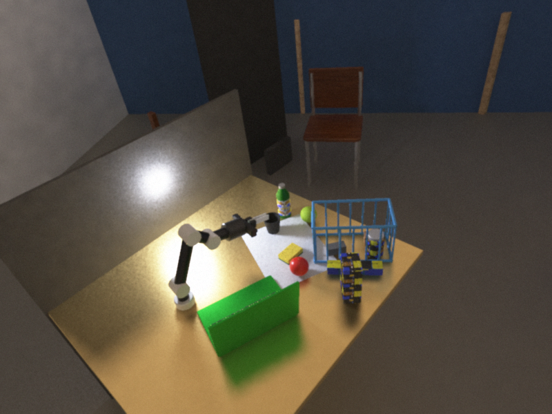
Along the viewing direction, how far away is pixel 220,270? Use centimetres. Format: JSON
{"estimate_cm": 162}

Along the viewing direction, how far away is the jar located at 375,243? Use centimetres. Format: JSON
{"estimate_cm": 152}

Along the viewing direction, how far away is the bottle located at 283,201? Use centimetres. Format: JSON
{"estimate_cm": 177}

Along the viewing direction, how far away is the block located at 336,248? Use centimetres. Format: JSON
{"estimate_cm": 160}

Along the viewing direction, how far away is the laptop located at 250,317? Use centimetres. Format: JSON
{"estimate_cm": 124}

